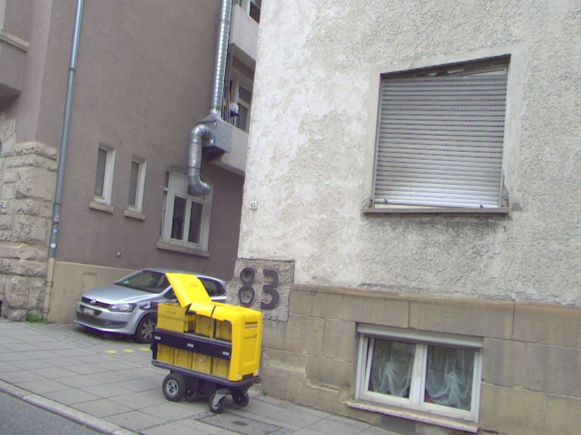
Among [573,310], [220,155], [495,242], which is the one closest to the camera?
[573,310]

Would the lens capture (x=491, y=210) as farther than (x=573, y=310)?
Yes

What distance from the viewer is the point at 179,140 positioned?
44.6 ft

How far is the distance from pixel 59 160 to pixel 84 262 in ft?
6.96

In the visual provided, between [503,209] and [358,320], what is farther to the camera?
[358,320]

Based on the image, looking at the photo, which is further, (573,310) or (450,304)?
(450,304)

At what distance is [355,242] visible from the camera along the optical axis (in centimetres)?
640

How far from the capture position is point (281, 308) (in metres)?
6.64

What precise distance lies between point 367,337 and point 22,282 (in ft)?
22.6

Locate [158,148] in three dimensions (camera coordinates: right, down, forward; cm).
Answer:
(-332, -166, 1285)

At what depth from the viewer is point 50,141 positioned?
10.2 m

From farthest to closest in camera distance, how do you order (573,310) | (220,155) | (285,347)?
(220,155)
(285,347)
(573,310)

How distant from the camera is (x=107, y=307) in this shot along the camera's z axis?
30.6 ft

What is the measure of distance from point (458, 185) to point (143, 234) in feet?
27.7

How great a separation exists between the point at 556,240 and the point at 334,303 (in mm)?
2483

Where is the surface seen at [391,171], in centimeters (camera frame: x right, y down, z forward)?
(123, -53, 644)

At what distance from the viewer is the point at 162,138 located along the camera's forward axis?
1301 centimetres

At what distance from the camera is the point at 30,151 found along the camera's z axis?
9.89 metres

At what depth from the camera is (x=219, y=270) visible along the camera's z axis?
1510 cm

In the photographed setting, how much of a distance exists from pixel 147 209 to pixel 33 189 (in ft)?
10.1

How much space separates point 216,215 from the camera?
15.0m

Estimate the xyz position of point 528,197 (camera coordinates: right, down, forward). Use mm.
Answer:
(2494, -186, 5574)

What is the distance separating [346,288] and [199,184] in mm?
7895
